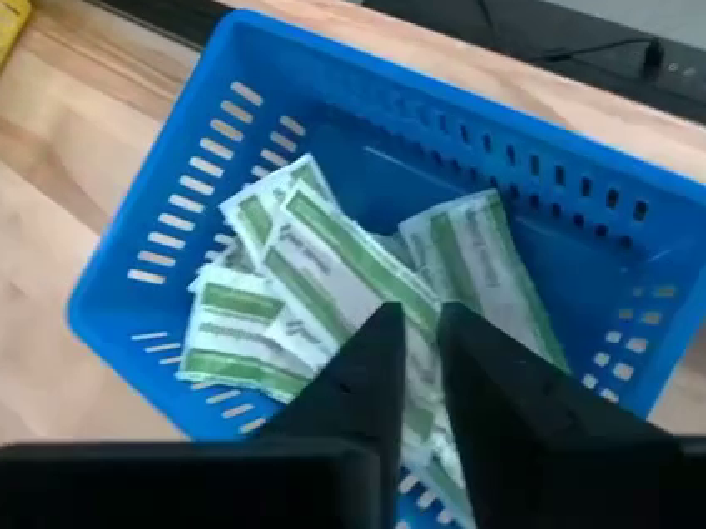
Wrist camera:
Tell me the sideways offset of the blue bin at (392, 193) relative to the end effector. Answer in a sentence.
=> Lining my fingers up with the blue bin at (392, 193) takes a sideways move of 0.5 centimetres left.
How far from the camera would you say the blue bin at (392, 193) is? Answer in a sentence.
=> In this image, the depth of the blue bin at (392, 193) is roughly 19.6 centimetres.
